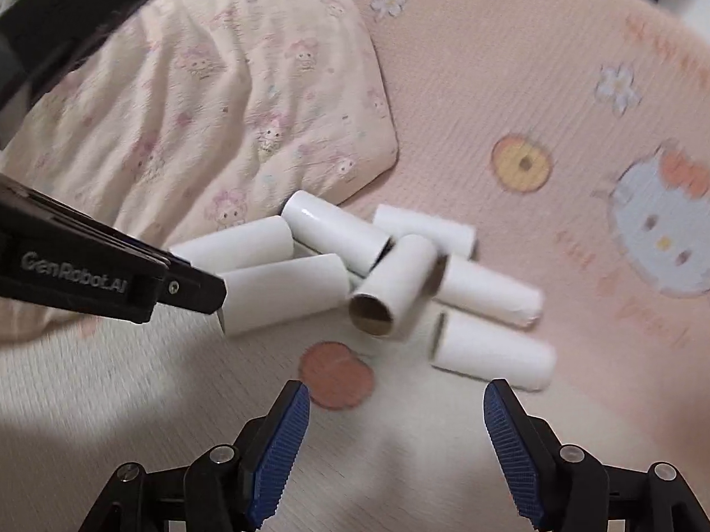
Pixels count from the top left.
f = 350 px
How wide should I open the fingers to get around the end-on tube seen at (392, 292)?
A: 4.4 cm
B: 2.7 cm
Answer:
A: 4.4 cm
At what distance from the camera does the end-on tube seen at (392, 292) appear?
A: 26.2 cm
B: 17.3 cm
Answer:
A: 26.2 cm
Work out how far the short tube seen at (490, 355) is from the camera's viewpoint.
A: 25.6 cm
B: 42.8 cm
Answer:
A: 25.6 cm
